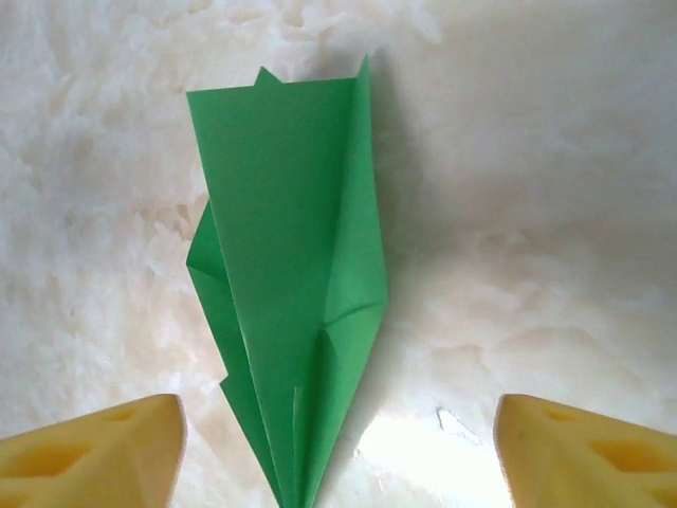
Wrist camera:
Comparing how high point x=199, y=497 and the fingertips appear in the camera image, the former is lower.
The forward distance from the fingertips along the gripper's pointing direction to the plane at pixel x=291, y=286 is 7.0 cm.
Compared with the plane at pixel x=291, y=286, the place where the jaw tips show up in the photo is lower.
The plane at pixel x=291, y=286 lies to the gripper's left.
